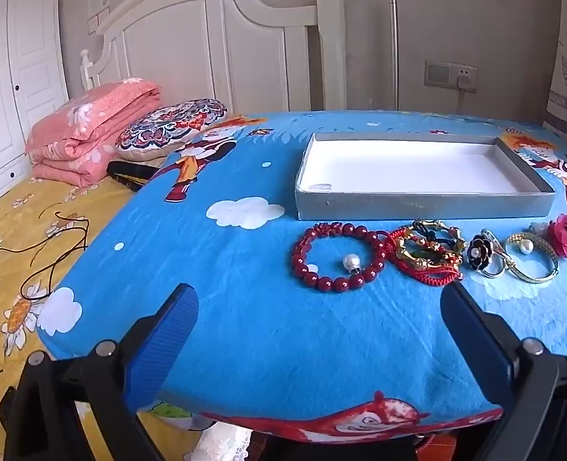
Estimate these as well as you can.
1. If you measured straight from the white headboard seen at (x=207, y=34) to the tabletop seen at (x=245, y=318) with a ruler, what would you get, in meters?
1.116 meters
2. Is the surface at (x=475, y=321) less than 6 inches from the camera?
Yes
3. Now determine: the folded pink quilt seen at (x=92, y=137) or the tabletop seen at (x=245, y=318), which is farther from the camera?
The folded pink quilt
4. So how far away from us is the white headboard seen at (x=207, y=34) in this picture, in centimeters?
92.3 centimeters
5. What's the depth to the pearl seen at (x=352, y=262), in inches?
9.0 inches
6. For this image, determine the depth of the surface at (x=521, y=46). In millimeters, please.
552 millimeters
